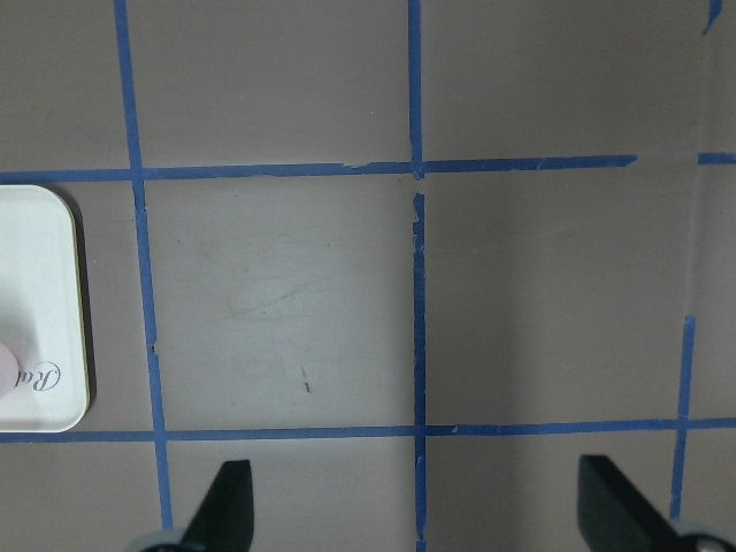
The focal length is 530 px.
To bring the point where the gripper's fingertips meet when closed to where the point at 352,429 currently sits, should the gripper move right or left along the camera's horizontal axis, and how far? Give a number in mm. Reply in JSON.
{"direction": "left", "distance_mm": 31}

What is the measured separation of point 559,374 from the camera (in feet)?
1.592

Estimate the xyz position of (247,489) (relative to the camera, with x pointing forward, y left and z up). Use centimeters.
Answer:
(14.1, 3.3, -5.7)

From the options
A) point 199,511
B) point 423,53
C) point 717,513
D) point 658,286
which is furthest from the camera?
point 717,513

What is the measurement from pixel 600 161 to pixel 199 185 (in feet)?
1.130

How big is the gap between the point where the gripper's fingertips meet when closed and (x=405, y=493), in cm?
37.7

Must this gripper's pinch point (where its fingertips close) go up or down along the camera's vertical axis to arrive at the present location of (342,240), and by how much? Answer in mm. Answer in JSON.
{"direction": "up", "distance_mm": 88}

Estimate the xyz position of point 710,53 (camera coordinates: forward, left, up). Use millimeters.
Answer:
(438, -279, 184)

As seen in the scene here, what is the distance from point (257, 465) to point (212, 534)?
0.417 meters

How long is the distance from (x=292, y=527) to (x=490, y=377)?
23.9 centimetres

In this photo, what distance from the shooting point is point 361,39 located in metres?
0.438

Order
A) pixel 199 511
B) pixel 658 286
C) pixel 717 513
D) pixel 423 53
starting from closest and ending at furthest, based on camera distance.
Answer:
pixel 199 511 → pixel 423 53 → pixel 658 286 → pixel 717 513

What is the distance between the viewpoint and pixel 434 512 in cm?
50.9

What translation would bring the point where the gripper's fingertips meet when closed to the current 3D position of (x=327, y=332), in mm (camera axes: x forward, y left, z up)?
(320, 53, 6)

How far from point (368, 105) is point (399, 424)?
0.287 metres

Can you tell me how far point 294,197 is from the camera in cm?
46.0

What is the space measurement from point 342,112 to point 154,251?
0.204 metres

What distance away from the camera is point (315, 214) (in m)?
0.462

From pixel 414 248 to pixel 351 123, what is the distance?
0.120 metres

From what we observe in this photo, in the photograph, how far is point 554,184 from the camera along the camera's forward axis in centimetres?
45.7

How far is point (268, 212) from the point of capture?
0.462m

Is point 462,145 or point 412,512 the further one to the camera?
point 412,512

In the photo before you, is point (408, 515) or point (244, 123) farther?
point (408, 515)

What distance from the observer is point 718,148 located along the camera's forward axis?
45.1 centimetres

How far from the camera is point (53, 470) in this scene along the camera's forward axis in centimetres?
50.4

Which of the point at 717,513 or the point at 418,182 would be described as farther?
the point at 717,513

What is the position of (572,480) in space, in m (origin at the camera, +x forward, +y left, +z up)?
(0.502, -0.188, -0.194)
